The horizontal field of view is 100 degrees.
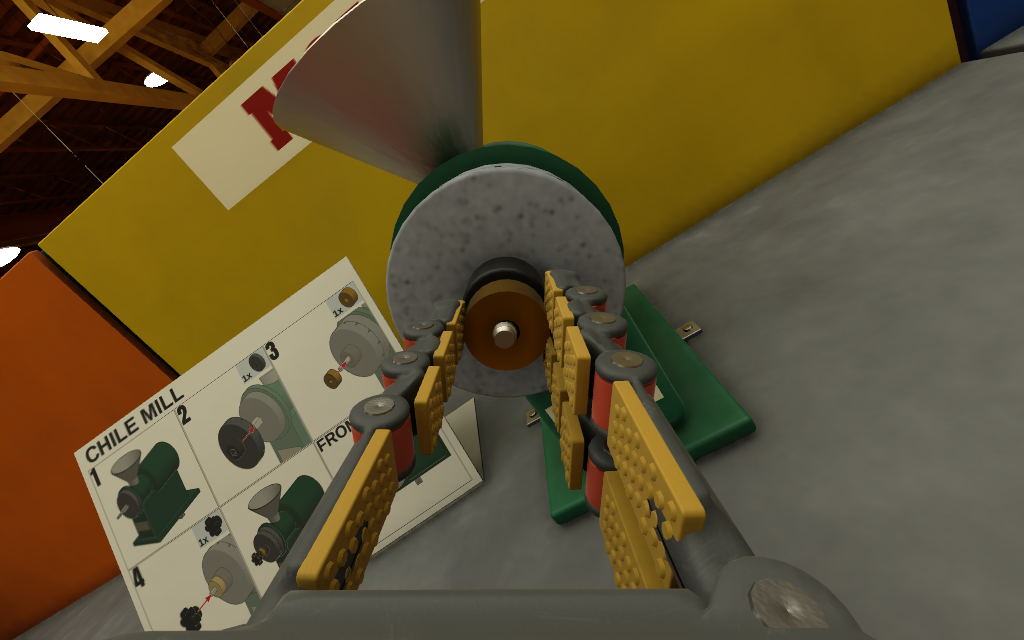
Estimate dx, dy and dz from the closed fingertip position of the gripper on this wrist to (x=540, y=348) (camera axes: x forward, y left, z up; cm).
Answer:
(1.1, -1.5, -0.5)

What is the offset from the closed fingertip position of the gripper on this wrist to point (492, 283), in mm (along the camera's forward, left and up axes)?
(14, 5, 23)

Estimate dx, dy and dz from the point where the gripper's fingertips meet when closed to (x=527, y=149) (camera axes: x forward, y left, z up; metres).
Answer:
(0.069, -0.012, 0.102)

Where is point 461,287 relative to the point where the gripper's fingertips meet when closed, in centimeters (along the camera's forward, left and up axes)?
(5.1, 2.3, 2.4)

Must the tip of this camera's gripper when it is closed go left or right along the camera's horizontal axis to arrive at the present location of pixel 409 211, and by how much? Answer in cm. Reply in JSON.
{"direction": "left", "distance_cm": 5.7}

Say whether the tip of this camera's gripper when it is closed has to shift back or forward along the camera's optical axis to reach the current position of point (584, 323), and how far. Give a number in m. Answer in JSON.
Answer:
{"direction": "back", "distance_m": 0.044}

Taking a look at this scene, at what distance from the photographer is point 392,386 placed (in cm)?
12.4

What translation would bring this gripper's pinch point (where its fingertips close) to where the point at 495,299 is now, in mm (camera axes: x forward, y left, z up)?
(3, 4, 16)

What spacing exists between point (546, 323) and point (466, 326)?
0.033 m

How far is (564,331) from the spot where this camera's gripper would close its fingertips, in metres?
0.041

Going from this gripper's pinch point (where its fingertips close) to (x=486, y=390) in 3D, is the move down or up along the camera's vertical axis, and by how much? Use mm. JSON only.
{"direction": "down", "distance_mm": 33}

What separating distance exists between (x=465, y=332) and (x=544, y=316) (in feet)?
0.109

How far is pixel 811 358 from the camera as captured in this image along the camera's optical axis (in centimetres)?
33.4

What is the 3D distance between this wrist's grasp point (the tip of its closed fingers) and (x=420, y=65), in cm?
16.7

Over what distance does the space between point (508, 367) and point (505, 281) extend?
3.7 cm

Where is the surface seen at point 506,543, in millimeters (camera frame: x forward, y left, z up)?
(363, 5, -190)

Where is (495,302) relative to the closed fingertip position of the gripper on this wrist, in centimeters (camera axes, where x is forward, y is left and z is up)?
(0.3, 0.4, 1.5)

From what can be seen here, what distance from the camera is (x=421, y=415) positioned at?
0.114 meters

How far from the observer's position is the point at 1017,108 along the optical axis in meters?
0.436

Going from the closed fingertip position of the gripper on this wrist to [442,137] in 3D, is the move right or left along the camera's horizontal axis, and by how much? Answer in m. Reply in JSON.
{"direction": "left", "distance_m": 0.040}
